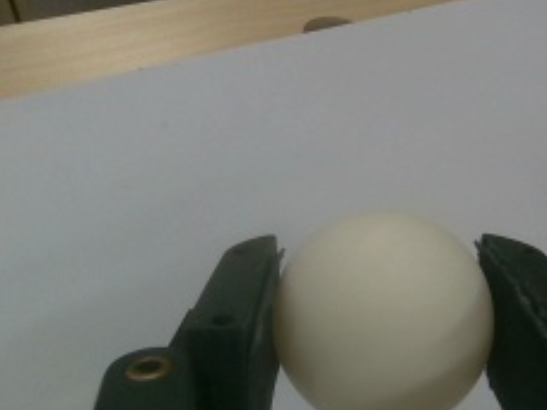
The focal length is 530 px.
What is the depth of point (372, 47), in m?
0.335
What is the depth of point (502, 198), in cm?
27.0
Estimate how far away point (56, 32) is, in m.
0.330
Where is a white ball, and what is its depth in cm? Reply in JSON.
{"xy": [381, 300], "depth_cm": 7.5}
